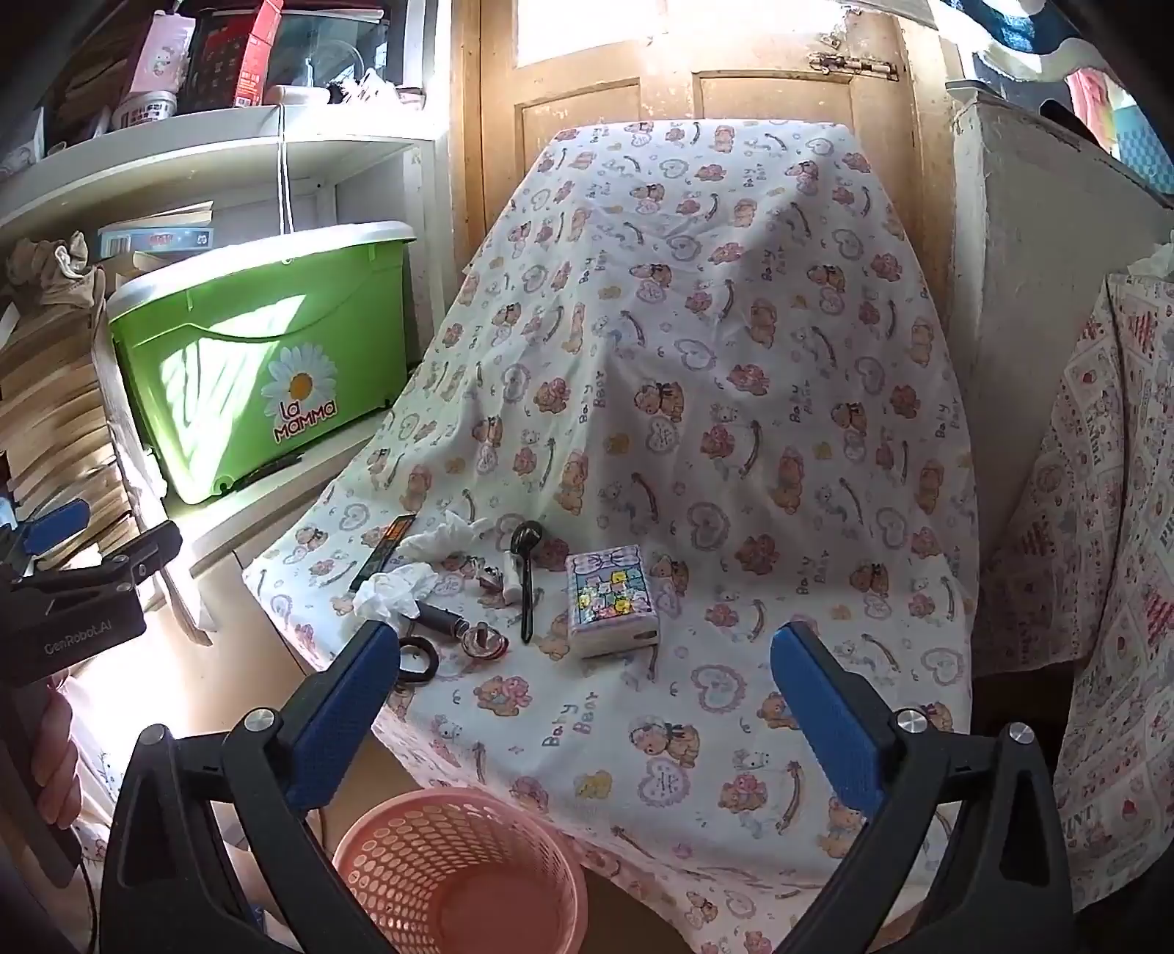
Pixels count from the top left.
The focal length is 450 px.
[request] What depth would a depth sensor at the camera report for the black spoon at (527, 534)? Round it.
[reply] 35 centimetres
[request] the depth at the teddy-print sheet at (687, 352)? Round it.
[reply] 32 centimetres
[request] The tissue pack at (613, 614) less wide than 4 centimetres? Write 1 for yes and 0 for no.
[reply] 0
